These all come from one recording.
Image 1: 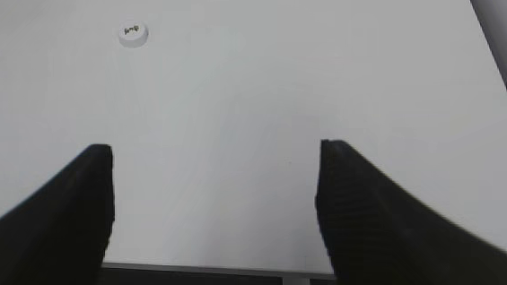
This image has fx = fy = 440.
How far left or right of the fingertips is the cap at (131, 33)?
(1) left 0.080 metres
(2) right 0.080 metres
(1)
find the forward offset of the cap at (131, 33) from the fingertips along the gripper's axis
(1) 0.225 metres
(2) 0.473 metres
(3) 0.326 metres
(3)
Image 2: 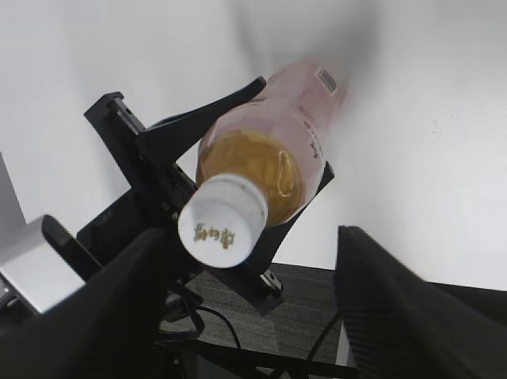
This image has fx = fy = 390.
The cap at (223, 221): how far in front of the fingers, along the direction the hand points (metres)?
0.014 metres
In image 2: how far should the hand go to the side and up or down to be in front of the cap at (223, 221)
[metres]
left 0.009 metres, up 0.004 metres
